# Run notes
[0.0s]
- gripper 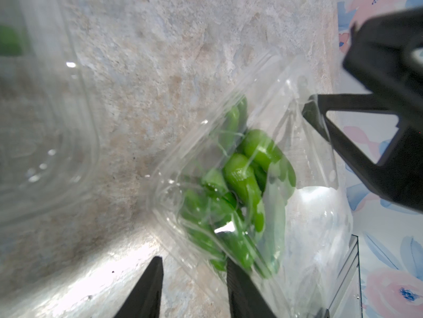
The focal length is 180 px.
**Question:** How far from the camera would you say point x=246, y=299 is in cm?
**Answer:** 6.5 centimetres

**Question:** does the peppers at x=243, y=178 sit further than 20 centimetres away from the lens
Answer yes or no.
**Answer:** no

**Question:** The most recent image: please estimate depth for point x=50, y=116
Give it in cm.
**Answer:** 8.4 centimetres

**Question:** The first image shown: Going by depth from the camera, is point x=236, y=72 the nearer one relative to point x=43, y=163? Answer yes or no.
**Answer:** no

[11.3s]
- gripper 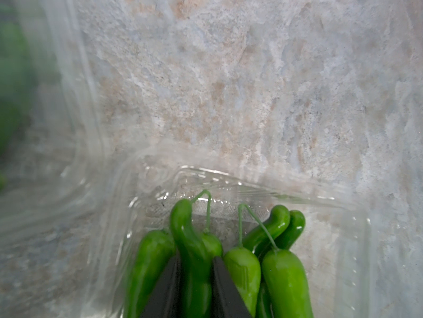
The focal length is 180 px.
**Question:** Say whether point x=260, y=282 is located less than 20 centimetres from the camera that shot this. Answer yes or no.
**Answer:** yes

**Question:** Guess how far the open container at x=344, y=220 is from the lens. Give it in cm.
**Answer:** 16.6 centimetres

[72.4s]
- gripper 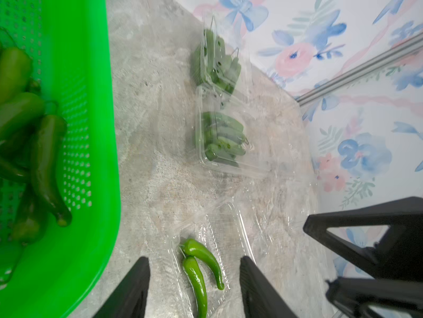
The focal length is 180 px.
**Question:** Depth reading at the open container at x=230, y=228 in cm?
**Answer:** 33.6 centimetres

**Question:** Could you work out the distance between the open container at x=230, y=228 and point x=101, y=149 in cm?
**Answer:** 27.2 centimetres

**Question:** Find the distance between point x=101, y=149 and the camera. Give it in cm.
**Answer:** 12.8 centimetres

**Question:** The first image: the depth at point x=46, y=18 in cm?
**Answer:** 8.2 centimetres

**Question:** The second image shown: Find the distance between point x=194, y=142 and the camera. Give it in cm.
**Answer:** 11.7 centimetres

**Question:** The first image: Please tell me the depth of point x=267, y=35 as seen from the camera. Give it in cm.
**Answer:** 20.7 centimetres

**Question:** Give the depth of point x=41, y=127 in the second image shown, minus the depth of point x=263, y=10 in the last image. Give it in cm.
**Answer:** -38.7 centimetres

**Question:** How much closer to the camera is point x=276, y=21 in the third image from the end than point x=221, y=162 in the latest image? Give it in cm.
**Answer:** 8.9 centimetres

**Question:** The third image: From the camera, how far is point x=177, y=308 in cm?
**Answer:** 23.0 centimetres

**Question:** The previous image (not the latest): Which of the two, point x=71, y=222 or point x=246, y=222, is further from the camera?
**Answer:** point x=246, y=222

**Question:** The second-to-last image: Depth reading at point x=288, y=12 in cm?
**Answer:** 16.1 centimetres

